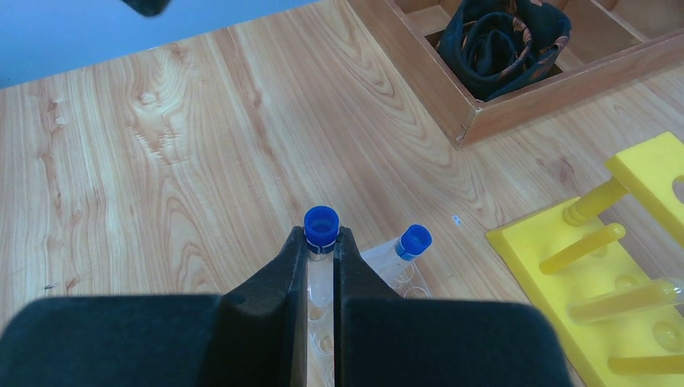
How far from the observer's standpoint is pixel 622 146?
0.294m

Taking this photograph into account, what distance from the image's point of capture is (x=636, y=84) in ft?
1.076

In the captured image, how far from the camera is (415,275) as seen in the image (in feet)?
0.791

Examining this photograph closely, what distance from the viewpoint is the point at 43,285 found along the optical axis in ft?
0.771

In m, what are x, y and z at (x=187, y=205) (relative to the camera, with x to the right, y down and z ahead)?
(-0.116, 0.011, 0.265)

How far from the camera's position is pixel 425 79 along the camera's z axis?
296mm

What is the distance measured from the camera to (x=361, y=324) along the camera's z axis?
32 mm

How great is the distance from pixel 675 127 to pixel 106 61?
53.1cm

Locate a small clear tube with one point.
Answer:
(320, 228)

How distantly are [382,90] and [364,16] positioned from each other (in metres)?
0.095

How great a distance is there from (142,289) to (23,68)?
0.937ft

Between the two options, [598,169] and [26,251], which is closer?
[26,251]

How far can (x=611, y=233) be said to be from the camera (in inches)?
6.78

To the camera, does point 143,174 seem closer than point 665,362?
No

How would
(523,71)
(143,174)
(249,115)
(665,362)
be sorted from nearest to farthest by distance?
1. (665,362)
2. (523,71)
3. (143,174)
4. (249,115)

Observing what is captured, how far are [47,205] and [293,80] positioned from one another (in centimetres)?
22.4

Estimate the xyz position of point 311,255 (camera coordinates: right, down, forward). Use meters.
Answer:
(-0.008, 0.020, 0.108)

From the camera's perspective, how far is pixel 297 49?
13.66 inches
